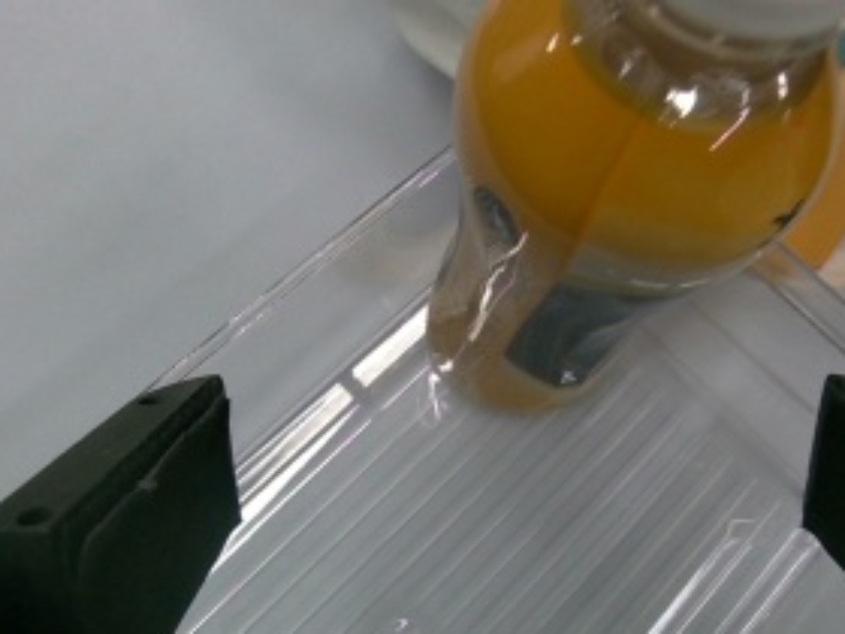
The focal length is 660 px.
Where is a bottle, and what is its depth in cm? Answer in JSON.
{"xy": [638, 167], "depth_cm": 8.3}
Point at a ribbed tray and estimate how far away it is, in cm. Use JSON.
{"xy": [541, 590], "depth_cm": 20.1}
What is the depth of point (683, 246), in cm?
9.0
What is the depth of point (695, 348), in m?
0.23
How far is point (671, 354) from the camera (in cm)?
22.4
